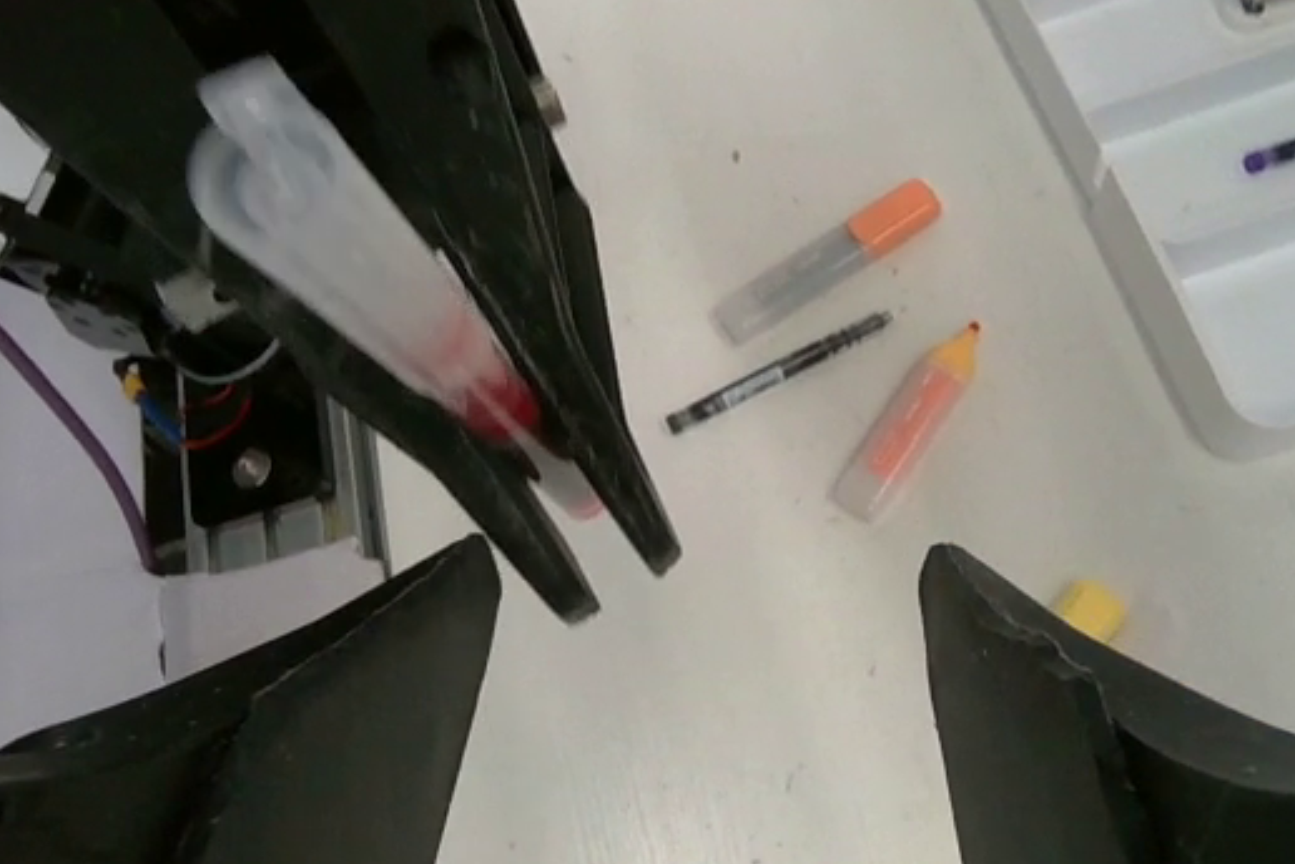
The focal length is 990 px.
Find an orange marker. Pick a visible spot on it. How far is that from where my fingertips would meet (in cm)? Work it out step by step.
Where the fingertips would meet: at (706, 563), depth ≈ 14.9 cm
Orange marker: at (929, 395), depth ≈ 43.5 cm
Ahead = object depth - fingertip depth = 43.5 - 14.9 = 28.6 cm
Right of the fingertips ≈ 8.6 cm
Down from the fingertips ≈ -4.2 cm
Distance = sqrt(ahead^2 + right^2 + down^2) = sqrt(28.6^2 + 8.6^2 + (-4.2)^2) = 30.2 cm
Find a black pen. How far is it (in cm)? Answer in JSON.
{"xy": [839, 340], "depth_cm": 45.6}
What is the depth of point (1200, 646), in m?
0.40
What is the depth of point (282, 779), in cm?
8.3
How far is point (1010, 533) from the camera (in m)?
0.42
